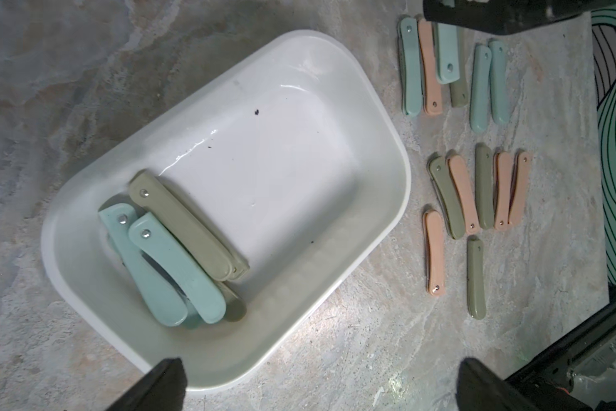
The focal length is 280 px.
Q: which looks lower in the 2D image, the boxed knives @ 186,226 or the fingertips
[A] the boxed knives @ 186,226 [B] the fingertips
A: B
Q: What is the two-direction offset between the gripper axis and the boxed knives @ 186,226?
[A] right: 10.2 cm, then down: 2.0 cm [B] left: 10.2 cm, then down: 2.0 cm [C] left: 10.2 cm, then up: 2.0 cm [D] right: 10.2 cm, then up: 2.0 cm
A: B
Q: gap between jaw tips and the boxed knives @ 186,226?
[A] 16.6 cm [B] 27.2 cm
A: A
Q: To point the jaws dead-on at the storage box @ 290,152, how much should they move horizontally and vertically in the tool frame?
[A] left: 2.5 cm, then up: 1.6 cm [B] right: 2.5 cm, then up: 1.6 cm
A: A
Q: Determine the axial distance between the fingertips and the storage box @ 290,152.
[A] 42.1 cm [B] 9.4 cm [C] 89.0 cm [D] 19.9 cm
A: D
